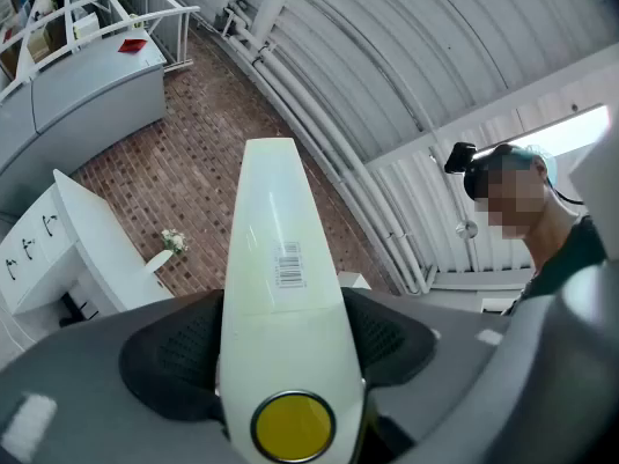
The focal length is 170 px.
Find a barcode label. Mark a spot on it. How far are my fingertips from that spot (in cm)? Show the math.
Where the fingertips would meet: at (298, 288), depth ≈ 11.0 cm
Barcode label: at (287, 258), depth ≈ 9.4 cm
Forward = object depth − fingertip depth = 9.4 − 11.0 = -1.6 cm
Right of the fingertips ≈ -0.7 cm
Down from the fingertips ≈ -2.6 cm
Straight-line distance = √(forward² + right² + down²) = √((-1.6)² + (-0.7)² + (-2.6)²) = 3.1 cm
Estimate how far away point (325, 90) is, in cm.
164.3
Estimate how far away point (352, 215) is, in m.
1.95
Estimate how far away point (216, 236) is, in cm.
126.5
